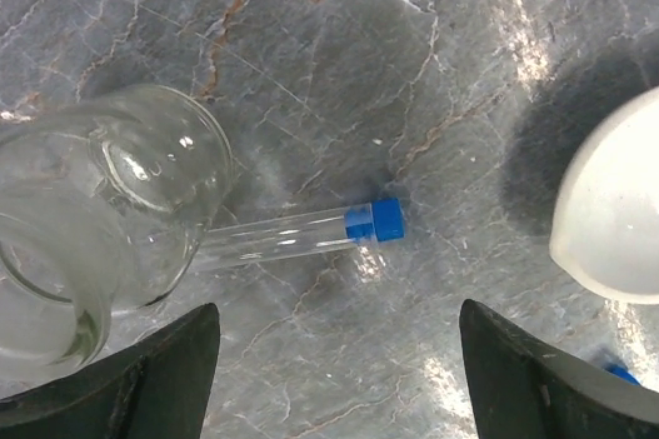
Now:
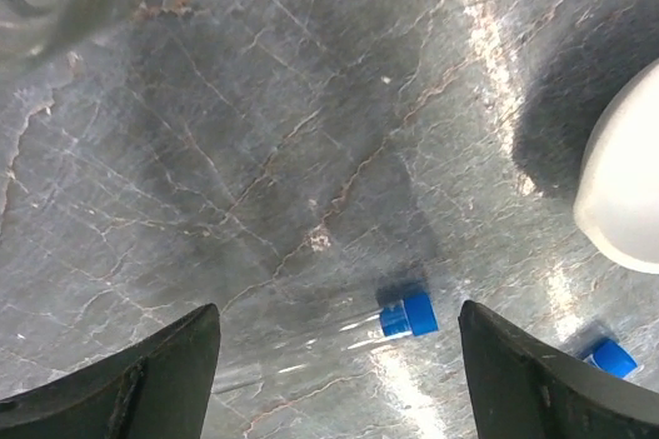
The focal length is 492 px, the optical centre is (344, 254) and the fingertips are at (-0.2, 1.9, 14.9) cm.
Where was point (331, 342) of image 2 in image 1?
[349, 371]
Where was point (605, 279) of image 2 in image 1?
[605, 309]
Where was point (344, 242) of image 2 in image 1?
[353, 281]
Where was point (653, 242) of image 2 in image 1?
[635, 275]
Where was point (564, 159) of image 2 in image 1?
[548, 200]
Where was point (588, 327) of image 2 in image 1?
[595, 355]
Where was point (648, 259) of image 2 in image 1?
[631, 291]
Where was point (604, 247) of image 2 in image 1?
[585, 280]
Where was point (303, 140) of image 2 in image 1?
[310, 195]
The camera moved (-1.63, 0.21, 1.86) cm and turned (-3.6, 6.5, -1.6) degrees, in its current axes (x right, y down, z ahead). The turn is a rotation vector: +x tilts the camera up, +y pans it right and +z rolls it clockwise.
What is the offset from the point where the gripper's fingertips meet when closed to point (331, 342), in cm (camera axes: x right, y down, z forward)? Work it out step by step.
Same point in image 1: (349, 371)
Lens distortion: small
With the camera's turn undone = (349, 371) rotated by (3.6, -6.5, 1.6) degrees = (290, 339)
Parallax in x = 290 − 331 = -41 px
Pixels from centre = 290 − 344 = -54 px
Depth = (focal length × move right − pixels from centre × move ahead) / parallax = (492 × (-1.63) − (-54) × 1.86) / (-41) = (-801.96 − (-100.44)) / (-41) = -701.52 / (-41) = 17.1 cm
Right of the camera = (x − centre x) × depth / focal length = (331 − 344) × 17.1 / 492 = -0.5 cm
Down from the camera = (y − centre y) × depth / focal length = (342 − 254) × 17.1 / 492 = 3.1 cm
From the fingertips = (right, down, depth) − fingertips = (-0.5, 3.1, 17.1) − (-0.2, 1.9, 14.9) = (-0.3, 1.2, 2.2) cm
Between the fingers? no
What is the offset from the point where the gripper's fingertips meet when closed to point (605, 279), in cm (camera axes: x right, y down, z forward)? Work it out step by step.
Same point in image 1: (605, 309)
Lens distortion: small
With the camera's turn undone = (605, 309) rotated by (3.6, -6.5, 1.6) degrees = (535, 282)
Parallax in x = 535 − 605 = -70 px
Pixels from centre = 535 − 344 = 191 px
Depth = (focal length × move right − pixels from centre × move ahead) / parallax = (492 × (-1.63) − 191 × 1.86) / (-70) = (-801.96 − 355.26) / (-70) = -1157.22 / (-70) = 16.5 cm
Right of the camera = (x − centre x) × depth / focal length = (605 − 344) × 16.5 / 492 = 8.8 cm
Down from the camera = (y − centre y) × depth / focal length = (279 − 254) × 16.5 / 492 = 0.8 cm
From the fingertips = (right, down, depth) − fingertips = (8.8, 0.8, 16.5) − (-0.2, 1.9, 14.9) = (9.0, -1.1, 1.6) cm
Between the fingers? no
